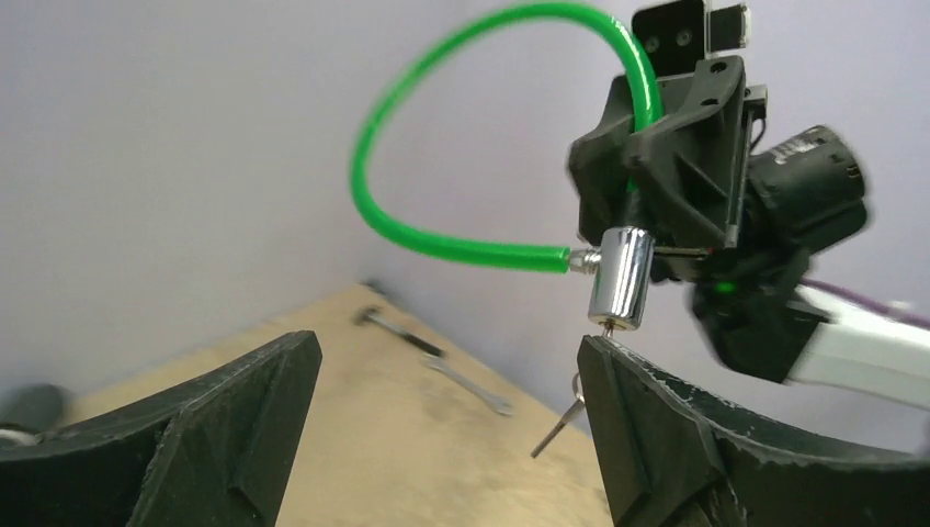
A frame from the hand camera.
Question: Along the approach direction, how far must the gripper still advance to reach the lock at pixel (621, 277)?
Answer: 4.6 centimeters.

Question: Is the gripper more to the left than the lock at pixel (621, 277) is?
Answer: Yes.

